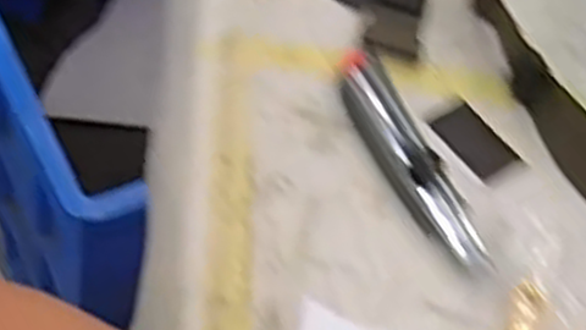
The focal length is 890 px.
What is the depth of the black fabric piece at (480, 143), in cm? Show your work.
Edges: (442, 110), (505, 173)
True size: about 5.4 cm
Apparent size = sqrt((505 - 442)^2 + (173 - 110)^2) = 89 px
Distance from the camera = focal length * true size / apparent size = 890 * 5.4 / 89 = 54.0 cm
